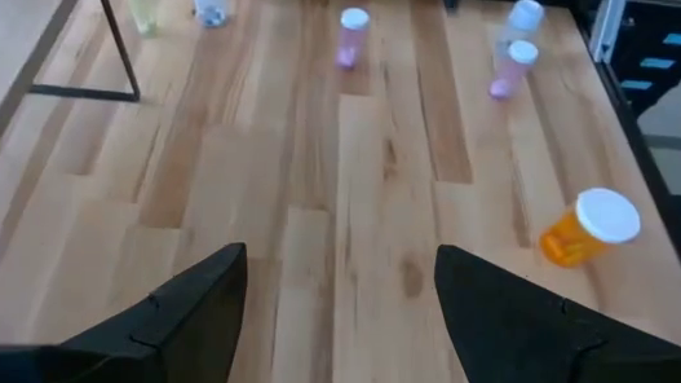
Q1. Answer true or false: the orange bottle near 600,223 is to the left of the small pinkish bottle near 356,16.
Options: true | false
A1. false

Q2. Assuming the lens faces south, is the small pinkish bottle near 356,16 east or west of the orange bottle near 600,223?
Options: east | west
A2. east

